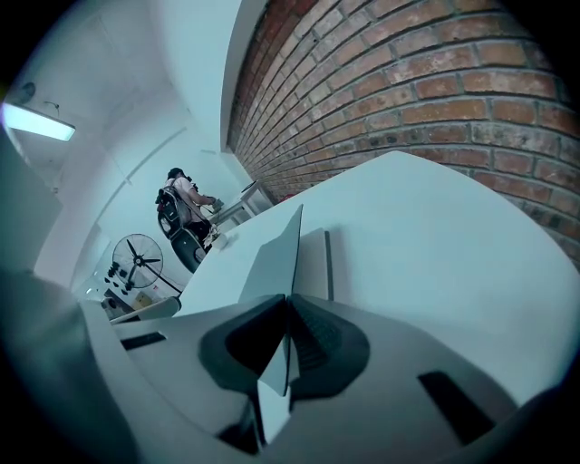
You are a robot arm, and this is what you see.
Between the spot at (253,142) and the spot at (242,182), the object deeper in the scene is the spot at (242,182).
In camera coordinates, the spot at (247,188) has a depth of 1.55 m.
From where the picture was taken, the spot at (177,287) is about 1.91 m away.
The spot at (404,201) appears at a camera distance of 0.18 m.
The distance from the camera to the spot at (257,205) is 2.25 m.
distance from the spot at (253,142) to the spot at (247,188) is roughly 0.58 m
